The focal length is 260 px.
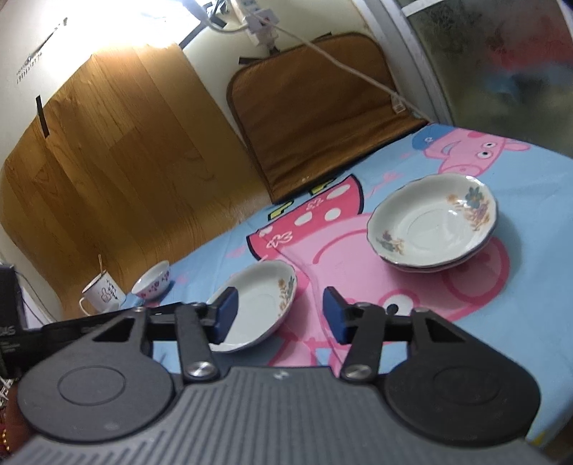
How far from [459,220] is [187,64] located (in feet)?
1.84

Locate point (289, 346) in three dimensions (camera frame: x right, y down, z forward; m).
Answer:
(0.009, 0.095, 0.201)

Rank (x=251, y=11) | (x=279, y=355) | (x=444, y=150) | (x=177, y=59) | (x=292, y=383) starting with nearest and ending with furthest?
(x=292, y=383)
(x=279, y=355)
(x=444, y=150)
(x=251, y=11)
(x=177, y=59)

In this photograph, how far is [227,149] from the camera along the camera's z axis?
0.56m

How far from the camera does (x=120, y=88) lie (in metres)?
0.46

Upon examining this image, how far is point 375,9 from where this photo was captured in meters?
0.42

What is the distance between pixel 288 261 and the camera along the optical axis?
0.31 meters

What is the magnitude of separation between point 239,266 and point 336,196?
6.79 inches

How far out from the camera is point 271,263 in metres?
0.28

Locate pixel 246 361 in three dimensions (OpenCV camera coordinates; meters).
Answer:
(-0.027, 0.113, 0.209)

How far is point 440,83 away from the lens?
46.3cm

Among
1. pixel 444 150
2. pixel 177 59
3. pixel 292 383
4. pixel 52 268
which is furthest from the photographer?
pixel 52 268

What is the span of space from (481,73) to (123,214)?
84.8cm

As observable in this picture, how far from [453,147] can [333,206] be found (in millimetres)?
199

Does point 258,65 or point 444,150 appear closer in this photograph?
point 444,150

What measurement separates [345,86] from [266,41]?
0.19 m

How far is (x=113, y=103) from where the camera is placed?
470mm

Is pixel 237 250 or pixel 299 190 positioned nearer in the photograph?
pixel 237 250

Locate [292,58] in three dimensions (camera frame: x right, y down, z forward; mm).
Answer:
(30, -358, 477)

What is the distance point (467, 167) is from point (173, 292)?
47.0 centimetres

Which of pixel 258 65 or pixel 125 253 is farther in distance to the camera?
pixel 125 253

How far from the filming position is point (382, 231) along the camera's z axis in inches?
8.81

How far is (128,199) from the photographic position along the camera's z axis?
0.57 metres
